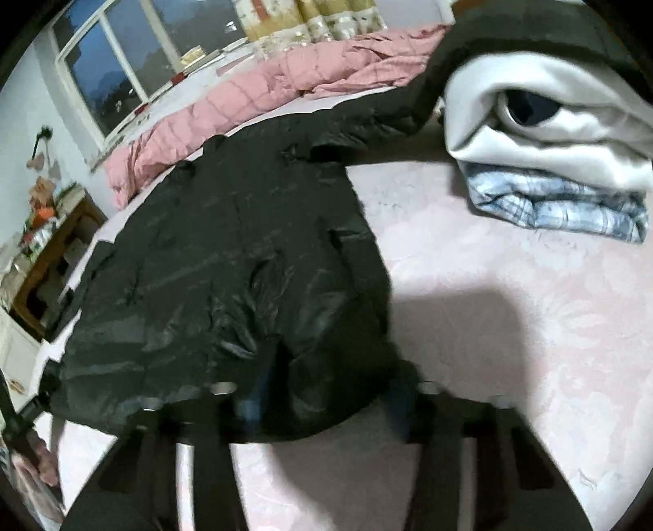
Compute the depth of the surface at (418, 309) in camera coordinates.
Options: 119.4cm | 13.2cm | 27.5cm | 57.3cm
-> 13.2cm
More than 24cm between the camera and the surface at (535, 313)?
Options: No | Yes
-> No
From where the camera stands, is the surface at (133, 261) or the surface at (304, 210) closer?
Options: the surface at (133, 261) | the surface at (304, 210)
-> the surface at (304, 210)
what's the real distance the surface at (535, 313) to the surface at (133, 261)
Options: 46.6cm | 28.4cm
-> 46.6cm
